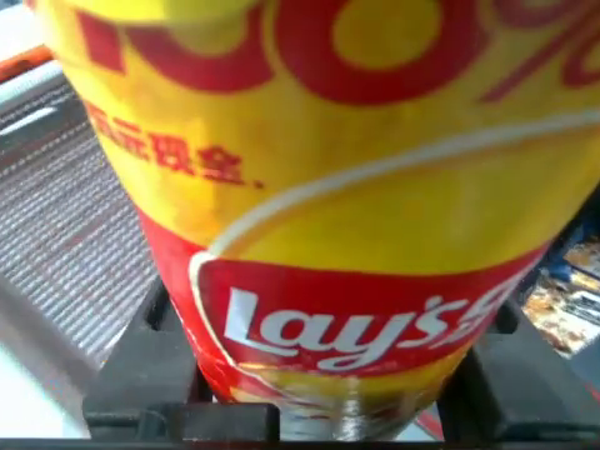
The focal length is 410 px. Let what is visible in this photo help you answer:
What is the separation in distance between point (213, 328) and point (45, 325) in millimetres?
418

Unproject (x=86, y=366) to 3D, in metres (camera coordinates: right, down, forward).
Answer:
(-0.199, 0.132, 0.379)

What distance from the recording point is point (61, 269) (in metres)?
0.435

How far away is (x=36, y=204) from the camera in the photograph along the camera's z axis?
1.563 ft

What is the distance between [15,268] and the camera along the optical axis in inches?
16.96

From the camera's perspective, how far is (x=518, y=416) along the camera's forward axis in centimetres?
7.6

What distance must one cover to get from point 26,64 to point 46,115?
6.4 cm

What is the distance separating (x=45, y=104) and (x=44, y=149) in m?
0.056

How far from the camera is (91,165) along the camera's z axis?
1.680 feet

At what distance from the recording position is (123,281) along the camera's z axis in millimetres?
433

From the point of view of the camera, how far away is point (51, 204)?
478mm

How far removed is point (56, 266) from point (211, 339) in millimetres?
442

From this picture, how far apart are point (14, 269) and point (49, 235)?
1.94 inches

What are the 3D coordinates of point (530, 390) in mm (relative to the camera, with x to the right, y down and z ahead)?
(44, 32, 82)

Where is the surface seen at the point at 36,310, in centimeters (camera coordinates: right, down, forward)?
(-26.4, 8.6, 40.7)

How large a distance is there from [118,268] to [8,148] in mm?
217

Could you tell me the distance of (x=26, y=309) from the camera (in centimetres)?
40.7

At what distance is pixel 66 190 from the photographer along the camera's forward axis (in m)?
0.491
